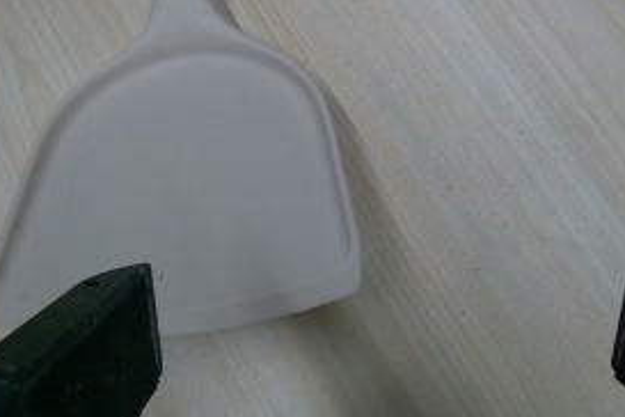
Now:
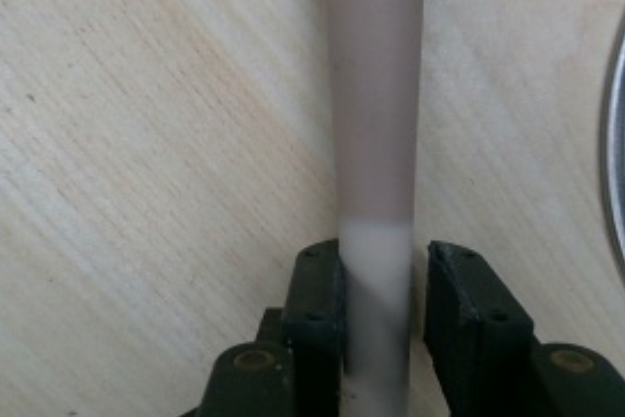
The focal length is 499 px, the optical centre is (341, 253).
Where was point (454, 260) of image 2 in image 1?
on the gripper
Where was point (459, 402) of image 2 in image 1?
on the gripper
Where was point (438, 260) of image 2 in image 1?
on the gripper
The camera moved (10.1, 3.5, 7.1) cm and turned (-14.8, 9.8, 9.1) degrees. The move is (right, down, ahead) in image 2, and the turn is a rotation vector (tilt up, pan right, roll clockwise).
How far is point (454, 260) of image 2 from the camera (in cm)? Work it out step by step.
Match in image 1: it moves with the camera, so can't triangulate
Depth: about 8.9 cm
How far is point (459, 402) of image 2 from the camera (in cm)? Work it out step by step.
Match in image 1: it moves with the camera, so can't triangulate
Depth: about 8.1 cm
